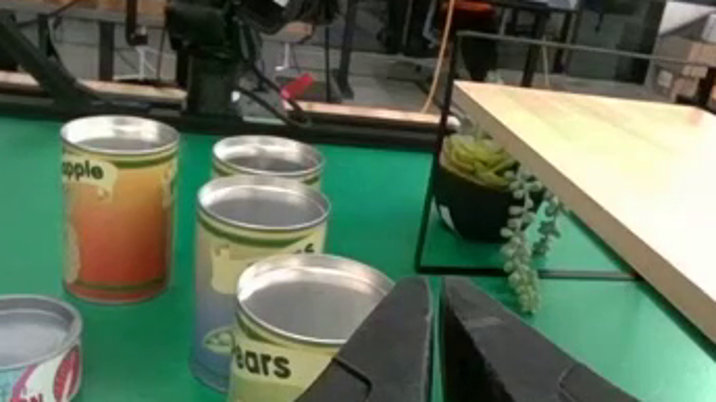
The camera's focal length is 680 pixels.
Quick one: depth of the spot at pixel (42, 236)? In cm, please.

Around 49.3 cm

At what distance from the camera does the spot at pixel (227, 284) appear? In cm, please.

Around 34.2 cm

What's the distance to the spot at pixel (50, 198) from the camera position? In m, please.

Around 0.553 m

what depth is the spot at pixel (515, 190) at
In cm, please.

Around 53.7 cm

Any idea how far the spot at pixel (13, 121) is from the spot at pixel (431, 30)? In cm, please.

Around 410.6 cm

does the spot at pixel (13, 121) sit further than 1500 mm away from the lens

No

